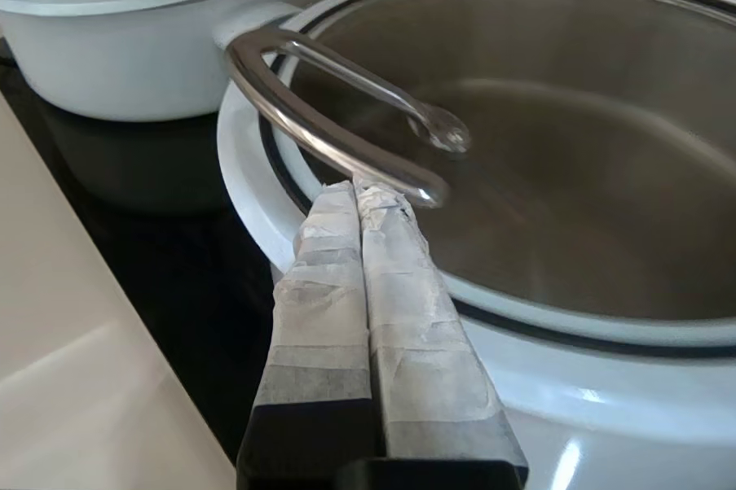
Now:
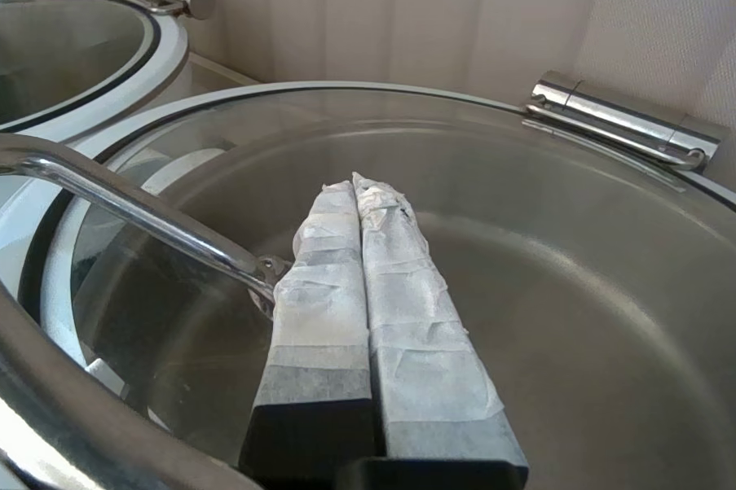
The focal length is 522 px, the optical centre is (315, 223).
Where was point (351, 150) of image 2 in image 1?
[480, 7]
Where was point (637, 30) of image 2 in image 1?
out of view
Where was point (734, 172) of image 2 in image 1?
out of view
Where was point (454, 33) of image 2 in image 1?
out of view
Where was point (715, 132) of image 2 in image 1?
out of view
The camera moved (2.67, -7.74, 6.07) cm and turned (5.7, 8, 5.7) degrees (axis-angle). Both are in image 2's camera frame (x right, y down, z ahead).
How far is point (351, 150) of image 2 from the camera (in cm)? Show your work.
Same point in image 1: (480, 7)
Lens distortion: small
With the camera's turn undone = (480, 7) rotated by (-5.7, -8, -5.7) degrees = (380, 60)
Shift in y = 60 - 150 = -90 px
Pixels from centre = 60 - 223 = -163 px
Depth = (focal length * move down - pixels from centre * move ahead) / shift = (522 * (-7.74) - (-163) * 6.07) / (-90) = (-4040.28 - (-989.41)) / (-90) = -3050.87 / (-90) = 33.9 cm
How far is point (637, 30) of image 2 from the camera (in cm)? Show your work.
Same point in image 1: out of view, so can't triangulate
Depth: about 30.9 cm
